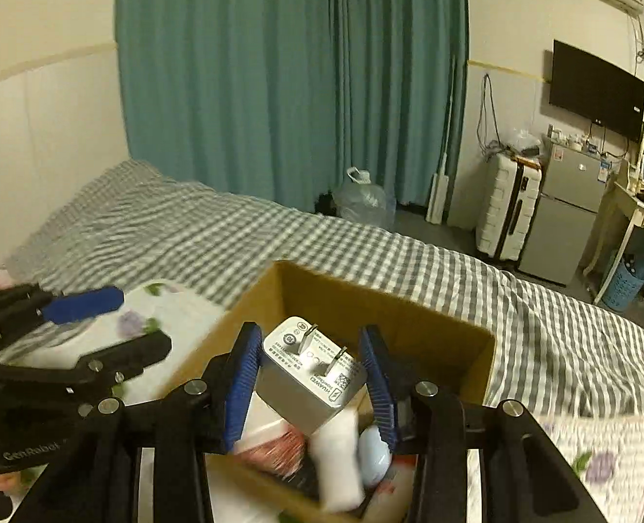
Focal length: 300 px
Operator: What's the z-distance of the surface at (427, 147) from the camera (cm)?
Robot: 192.0
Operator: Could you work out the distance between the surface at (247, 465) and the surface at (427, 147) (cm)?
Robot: 212.7
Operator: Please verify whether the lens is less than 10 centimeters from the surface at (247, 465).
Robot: no
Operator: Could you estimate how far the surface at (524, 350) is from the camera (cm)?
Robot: 30.7
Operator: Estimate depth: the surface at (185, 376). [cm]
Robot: 21.0
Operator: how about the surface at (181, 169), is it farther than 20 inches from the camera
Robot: yes
